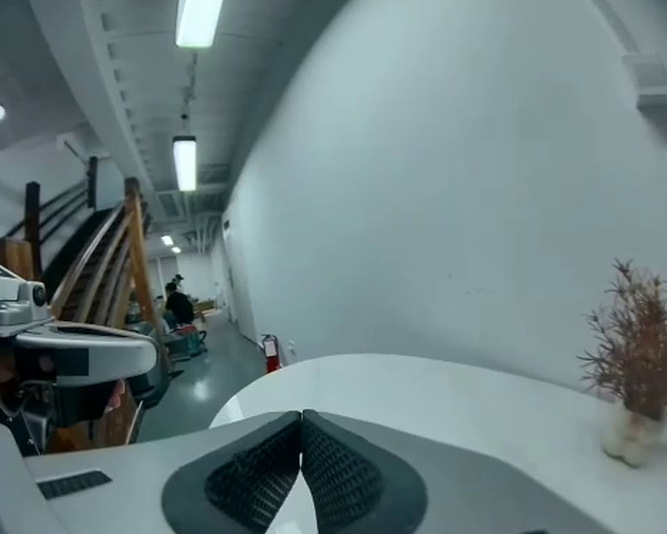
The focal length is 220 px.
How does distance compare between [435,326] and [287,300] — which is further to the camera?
[287,300]

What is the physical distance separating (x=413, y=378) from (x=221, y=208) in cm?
438.0

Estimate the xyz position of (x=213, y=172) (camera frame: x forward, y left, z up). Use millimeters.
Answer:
(3030, 1809, 1532)

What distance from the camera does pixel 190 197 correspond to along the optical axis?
10.787ft

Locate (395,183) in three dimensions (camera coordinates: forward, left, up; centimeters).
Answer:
(70.4, -20.2, 27.5)

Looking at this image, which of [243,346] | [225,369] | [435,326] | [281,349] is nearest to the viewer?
[435,326]

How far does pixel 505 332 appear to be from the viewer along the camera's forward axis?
1.474ft

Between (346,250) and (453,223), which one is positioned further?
(346,250)

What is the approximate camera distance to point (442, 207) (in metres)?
0.58

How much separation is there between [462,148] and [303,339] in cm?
135.4

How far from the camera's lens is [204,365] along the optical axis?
2.33 metres

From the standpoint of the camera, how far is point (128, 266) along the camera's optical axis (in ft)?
6.08

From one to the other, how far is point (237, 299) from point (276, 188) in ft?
8.05

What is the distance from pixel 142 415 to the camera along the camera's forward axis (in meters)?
1.16

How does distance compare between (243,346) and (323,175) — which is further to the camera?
(243,346)

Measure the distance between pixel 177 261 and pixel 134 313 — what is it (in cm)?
269.6

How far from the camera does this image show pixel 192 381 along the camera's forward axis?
1893 millimetres

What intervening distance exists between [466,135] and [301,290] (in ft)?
3.75

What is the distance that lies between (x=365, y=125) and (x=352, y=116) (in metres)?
0.10

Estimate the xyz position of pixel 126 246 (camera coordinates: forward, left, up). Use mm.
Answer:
(1683, 2088, 312)

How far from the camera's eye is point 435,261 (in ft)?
2.02

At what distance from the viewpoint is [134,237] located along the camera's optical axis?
6.382 feet

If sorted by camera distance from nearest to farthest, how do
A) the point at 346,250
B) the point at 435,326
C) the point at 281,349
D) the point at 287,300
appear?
the point at 435,326
the point at 346,250
the point at 287,300
the point at 281,349
